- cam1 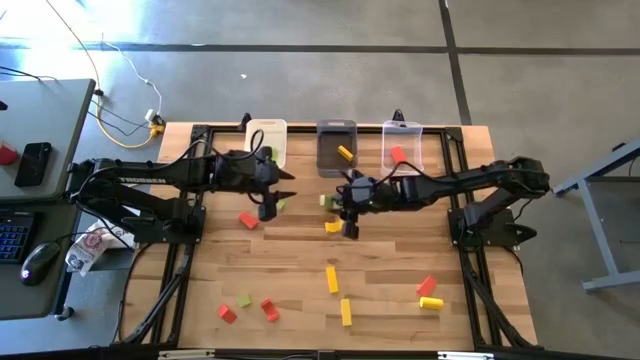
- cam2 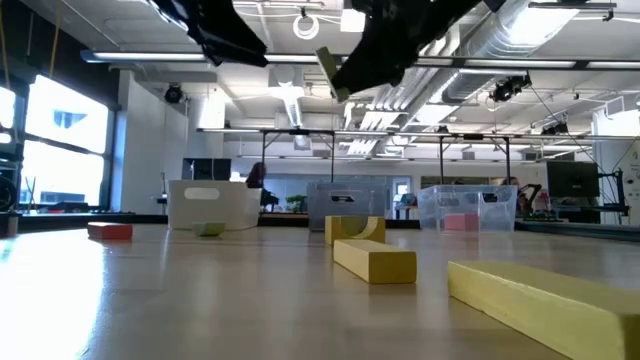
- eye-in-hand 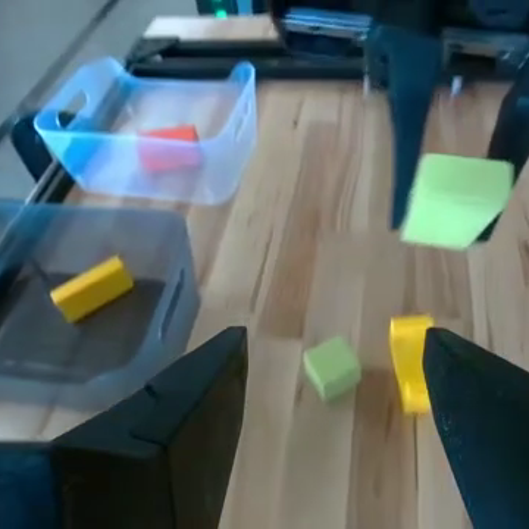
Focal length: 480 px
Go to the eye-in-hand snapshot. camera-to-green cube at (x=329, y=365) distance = 332 mm
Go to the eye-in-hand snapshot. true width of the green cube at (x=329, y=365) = 38 mm
